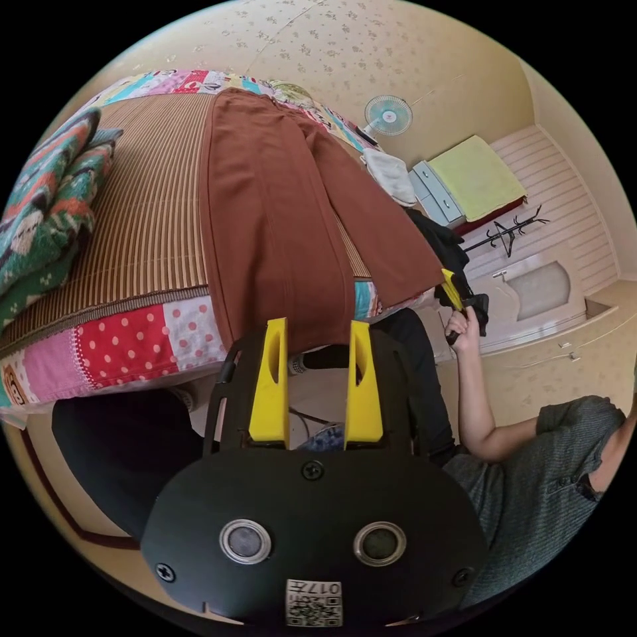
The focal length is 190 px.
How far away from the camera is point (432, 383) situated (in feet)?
1.521

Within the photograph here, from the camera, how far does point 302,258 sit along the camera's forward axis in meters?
0.282

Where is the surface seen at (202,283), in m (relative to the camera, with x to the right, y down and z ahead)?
(-0.152, -0.054, 0.208)

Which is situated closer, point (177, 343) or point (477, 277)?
point (177, 343)

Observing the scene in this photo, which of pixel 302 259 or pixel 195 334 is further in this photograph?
pixel 302 259

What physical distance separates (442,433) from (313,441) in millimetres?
345

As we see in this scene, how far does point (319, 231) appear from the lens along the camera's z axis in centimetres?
31.4

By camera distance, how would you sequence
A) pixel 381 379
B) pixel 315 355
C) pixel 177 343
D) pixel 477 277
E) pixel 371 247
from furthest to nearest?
1. pixel 477 277
2. pixel 315 355
3. pixel 371 247
4. pixel 177 343
5. pixel 381 379

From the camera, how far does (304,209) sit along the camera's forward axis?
0.313 meters

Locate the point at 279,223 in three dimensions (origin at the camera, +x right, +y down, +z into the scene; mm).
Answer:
(-69, -166, 278)

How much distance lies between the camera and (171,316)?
18.2 centimetres

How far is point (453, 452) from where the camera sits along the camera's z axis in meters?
0.332

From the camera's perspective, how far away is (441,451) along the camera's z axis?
34.7 centimetres

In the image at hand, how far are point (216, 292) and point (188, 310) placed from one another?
4.3cm

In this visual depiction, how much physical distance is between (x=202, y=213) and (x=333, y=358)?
0.694m

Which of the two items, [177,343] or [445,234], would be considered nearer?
[177,343]

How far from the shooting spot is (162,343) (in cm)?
17.7

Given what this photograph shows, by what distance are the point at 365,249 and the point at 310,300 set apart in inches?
9.12

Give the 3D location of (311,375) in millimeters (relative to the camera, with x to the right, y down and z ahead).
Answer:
(-60, 297, 1072)

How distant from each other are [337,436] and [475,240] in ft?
9.607

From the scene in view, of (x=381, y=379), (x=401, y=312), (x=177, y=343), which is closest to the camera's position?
(x=381, y=379)

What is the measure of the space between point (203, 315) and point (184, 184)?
0.246 meters

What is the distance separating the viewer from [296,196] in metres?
0.313
